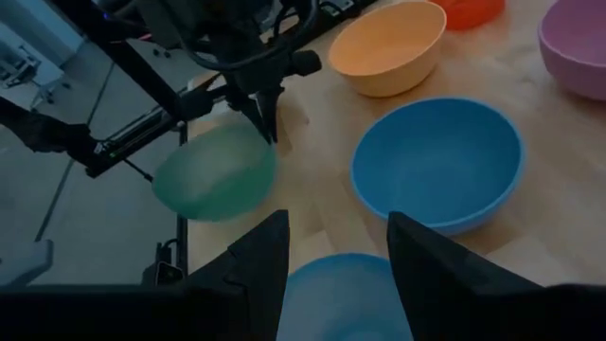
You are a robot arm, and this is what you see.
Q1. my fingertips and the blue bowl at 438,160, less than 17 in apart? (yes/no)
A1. yes

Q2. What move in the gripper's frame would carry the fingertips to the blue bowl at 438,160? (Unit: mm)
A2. Move the gripper 136 mm right, 53 mm down and 228 mm forward.

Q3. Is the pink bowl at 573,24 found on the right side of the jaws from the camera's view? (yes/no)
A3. yes

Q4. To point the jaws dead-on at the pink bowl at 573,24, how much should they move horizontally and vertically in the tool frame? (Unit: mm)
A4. The in-plane displacement from the gripper axis to the pink bowl at 573,24 amounts to 279 mm right and 89 mm up.

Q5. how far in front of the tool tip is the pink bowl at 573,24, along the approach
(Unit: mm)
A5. 271 mm along the approach axis.

